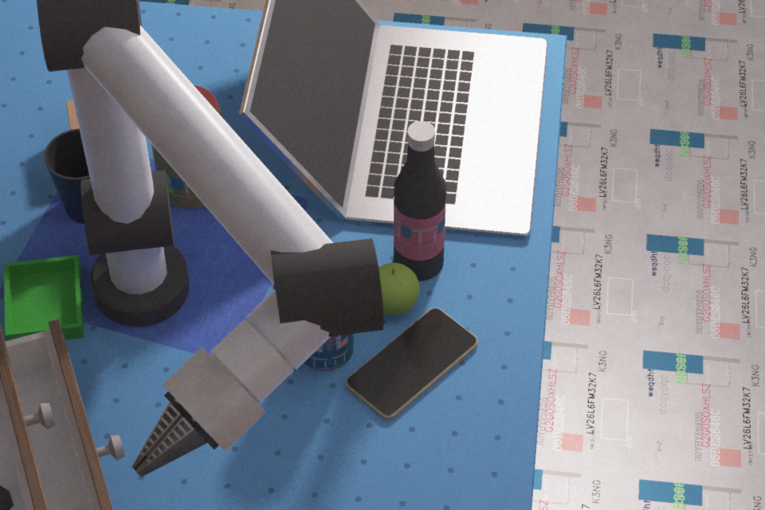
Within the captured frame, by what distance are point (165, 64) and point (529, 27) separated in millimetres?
1863

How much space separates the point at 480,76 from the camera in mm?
2299

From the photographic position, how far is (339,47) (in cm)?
225.2

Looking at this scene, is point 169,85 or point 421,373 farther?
point 421,373

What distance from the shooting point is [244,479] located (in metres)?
1.937

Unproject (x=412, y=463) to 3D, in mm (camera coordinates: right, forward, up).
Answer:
(33, 1949, -229)

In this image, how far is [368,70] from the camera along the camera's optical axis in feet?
7.545

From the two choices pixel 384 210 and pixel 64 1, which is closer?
pixel 64 1

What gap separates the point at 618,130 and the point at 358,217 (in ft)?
4.066

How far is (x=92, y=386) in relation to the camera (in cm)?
201.4

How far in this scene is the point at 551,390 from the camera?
292.3cm

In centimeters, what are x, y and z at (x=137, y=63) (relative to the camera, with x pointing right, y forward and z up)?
(-23.0, 166.6, 18.0)

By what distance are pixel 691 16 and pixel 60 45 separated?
2.026m

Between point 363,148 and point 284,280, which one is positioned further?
point 363,148

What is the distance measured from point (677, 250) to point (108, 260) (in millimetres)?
1360

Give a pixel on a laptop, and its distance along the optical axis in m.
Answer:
(386,81), 2.293 m

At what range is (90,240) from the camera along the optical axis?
1.951 m

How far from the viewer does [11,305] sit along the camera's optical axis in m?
2.080

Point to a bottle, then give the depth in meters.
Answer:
(420,206), 1.999 meters
